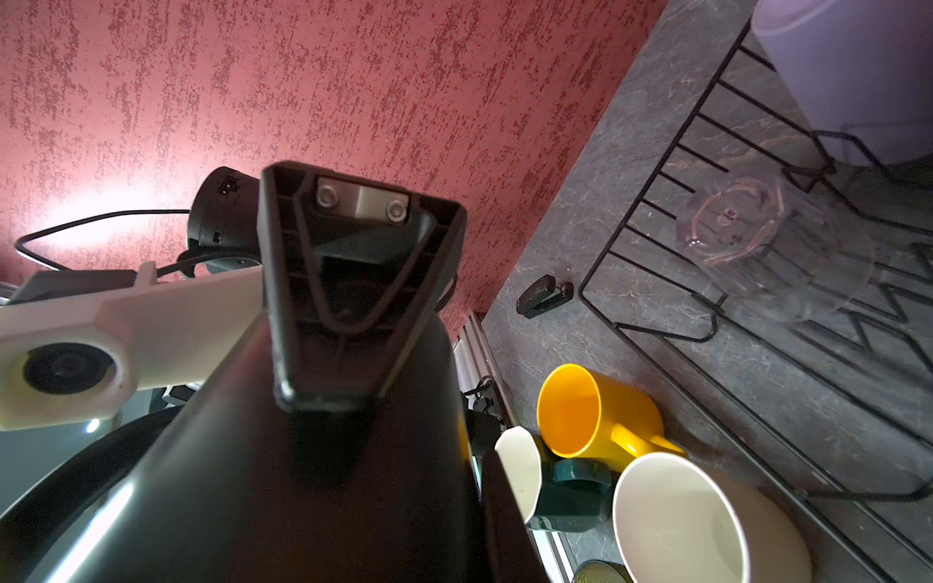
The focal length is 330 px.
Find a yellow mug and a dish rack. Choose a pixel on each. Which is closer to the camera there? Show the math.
Yellow mug: at (575, 411), depth ≈ 36.1 cm
Dish rack: at (837, 351), depth ≈ 23.6 cm
Comparison: 23.6 < 36.1
Closer to the camera: dish rack
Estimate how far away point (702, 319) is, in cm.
32.6
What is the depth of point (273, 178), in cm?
9.2
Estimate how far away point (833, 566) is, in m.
0.209
